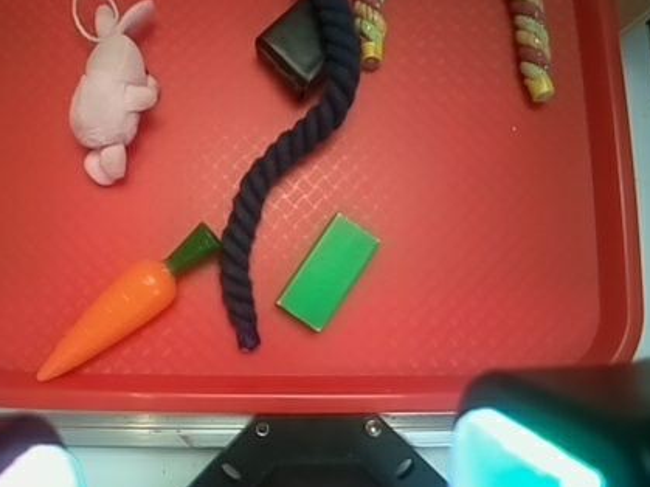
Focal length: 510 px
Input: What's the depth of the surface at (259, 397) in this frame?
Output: It's about 26.9 cm away.
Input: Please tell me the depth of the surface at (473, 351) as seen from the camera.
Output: It's about 29.7 cm away.
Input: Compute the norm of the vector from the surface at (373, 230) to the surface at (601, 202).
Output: It's about 13.6 cm.
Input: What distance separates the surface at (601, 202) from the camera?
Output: Close to 31.1 cm.
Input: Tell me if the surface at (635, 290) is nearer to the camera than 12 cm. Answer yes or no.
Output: No
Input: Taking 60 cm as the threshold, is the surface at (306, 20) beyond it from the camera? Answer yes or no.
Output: No
